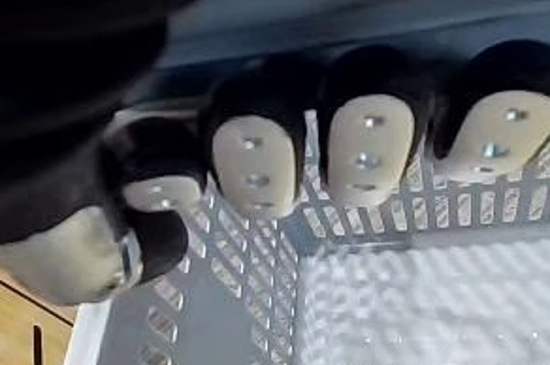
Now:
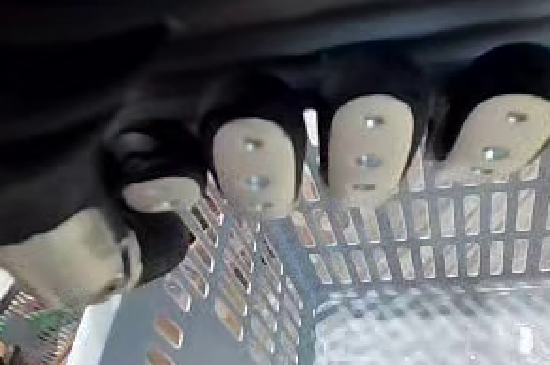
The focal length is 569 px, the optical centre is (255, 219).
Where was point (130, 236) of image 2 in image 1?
on the gripper
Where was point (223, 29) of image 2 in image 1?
on the gripper
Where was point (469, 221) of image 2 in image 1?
hidden
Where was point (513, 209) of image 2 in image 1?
hidden
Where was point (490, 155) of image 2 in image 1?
on the gripper
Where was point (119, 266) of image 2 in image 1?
on the gripper
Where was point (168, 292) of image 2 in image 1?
hidden
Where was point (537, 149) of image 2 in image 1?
on the gripper
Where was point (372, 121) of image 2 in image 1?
on the gripper
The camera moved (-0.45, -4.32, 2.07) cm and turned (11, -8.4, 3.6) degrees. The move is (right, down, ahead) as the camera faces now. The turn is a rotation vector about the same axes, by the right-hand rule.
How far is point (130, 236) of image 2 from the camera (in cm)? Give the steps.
Match in image 1: it moves with the camera, so can't triangulate
Depth by eye ≈ 8.8 cm
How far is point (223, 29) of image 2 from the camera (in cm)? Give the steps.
Match in image 1: it moves with the camera, so can't triangulate
Depth by eye ≈ 7.4 cm
